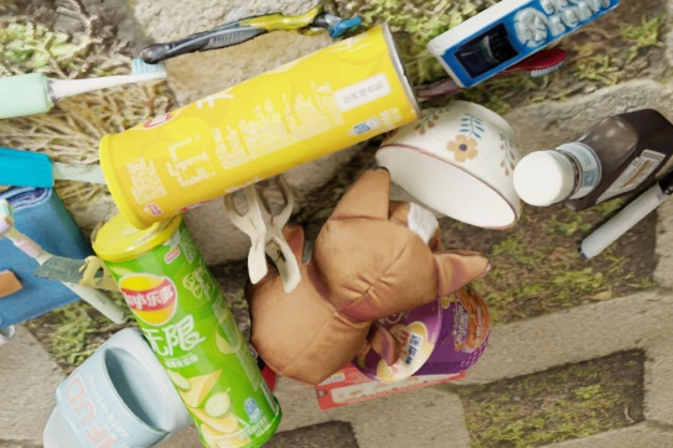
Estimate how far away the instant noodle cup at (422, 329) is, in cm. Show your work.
Edges: (355, 365), (489, 313)
Real size across the view ≈ 12.6 cm
Size in the image = √((489 - 355)² + (365 - 313)²) = 144 px
Focal length ≈ 1140 px
Depth = focal length × real size / size in the image = 1140 × 12.6 / 144 = 99.8 cm
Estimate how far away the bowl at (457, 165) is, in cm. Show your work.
Edges: (376, 155), (520, 155)
Real size across the view ≈ 10.5 cm
Size in the image = 520 - 376 = 144 px
Depth = focal length × real size / size in the image = 1140 × 10.5 / 144 = 83.1 cm
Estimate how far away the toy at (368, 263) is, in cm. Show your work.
Edges: (250, 339), (435, 218)
Real size across the view ≈ 17.5 cm
Size in the image = √((435 - 250)² + (339 - 218)²) = 221 px
Depth = focal length × real size / size in the image = 1140 × 17.5 / 221 = 90.3 cm
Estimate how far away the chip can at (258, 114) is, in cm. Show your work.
Edges: (107, 186), (403, 69)
Real size across the view ≈ 21.6 cm
Size in the image = √((403 - 107)² + (186 - 69)²) = 318 px
Depth = focal length × real size / size in the image = 1140 × 21.6 / 318 = 77.4 cm
